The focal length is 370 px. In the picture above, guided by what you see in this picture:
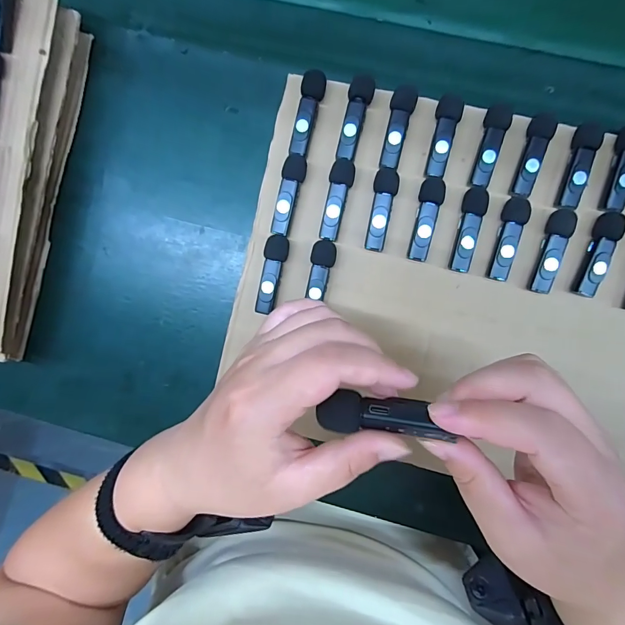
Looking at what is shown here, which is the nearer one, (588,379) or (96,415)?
(588,379)

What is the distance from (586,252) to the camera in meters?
0.285

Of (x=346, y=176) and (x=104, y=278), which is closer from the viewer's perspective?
(x=346, y=176)

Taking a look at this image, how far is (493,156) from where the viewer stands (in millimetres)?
278

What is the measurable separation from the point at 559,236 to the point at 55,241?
16.73 inches

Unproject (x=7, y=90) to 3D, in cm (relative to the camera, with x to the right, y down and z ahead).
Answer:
(-23.5, -17.1, 29.1)

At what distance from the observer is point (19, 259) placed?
31.4cm

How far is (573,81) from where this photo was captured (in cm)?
29.4

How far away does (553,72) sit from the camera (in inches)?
11.64

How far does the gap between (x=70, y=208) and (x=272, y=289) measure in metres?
0.202

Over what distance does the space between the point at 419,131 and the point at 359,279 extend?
5.05 inches

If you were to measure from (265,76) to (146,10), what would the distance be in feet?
0.393

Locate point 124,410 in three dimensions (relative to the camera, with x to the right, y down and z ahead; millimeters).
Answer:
(-167, 87, 340)

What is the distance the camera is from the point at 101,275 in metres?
0.340

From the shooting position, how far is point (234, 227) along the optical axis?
1.064ft

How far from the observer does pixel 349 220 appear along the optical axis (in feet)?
1.025

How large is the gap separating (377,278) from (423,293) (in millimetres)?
40

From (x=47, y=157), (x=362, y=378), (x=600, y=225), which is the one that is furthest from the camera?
(x=47, y=157)

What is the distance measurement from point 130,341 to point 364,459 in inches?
10.03

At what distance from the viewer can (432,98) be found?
0.940 feet

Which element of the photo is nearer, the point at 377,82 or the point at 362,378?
the point at 362,378

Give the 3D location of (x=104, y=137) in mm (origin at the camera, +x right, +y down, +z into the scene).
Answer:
(-183, -155, 332)

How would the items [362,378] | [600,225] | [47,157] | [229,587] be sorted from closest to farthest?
[362,378] → [229,587] → [600,225] → [47,157]
